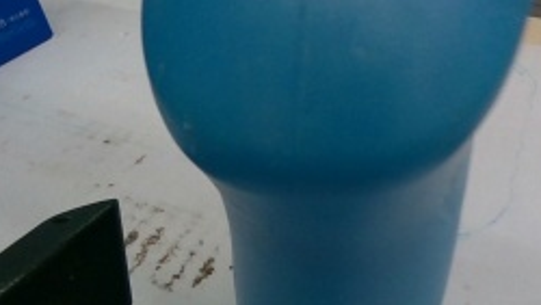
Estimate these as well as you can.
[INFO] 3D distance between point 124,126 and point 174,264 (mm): 123
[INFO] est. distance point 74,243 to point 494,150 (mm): 231
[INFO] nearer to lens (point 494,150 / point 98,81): point 494,150
